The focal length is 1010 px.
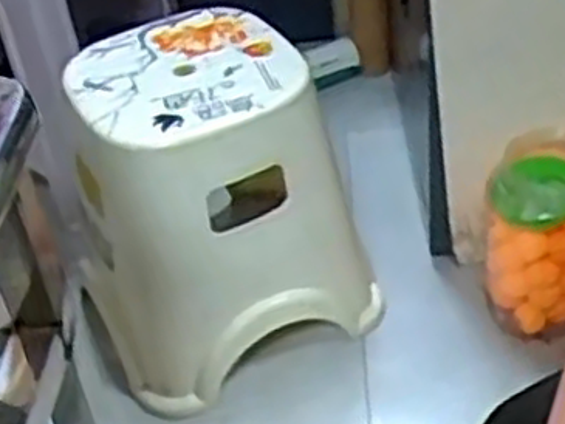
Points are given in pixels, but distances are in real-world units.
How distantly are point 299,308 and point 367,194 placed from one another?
1.471 ft

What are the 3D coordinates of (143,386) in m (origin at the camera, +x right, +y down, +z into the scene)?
(-0.169, 0.212, 1.238)

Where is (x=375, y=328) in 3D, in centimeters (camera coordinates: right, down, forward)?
(12.0, 15.1, 130.8)

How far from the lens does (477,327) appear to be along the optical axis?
1.25m

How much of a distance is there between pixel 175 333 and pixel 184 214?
163mm

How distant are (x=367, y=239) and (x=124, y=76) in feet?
2.05

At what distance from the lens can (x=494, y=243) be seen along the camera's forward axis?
1.25 metres

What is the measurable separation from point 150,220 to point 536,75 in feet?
1.55

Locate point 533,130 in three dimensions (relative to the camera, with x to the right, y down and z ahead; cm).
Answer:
(30.0, -9.7, 120.2)

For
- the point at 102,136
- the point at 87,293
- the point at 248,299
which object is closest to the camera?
the point at 102,136

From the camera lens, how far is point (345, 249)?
1253mm

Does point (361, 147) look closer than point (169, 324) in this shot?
No

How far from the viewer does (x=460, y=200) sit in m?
1.27

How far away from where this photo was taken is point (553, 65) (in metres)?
1.16

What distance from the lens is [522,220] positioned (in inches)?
46.70

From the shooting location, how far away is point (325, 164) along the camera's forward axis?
1.18 meters

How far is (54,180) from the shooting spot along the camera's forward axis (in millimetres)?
1562

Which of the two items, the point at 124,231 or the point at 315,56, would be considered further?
the point at 315,56

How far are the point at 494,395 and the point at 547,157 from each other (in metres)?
0.29

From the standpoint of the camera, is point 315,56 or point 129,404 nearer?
point 129,404

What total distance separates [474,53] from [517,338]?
14.05 inches

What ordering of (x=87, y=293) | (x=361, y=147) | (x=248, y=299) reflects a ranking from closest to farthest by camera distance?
1. (x=248, y=299)
2. (x=87, y=293)
3. (x=361, y=147)

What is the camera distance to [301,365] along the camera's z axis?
4.200 feet
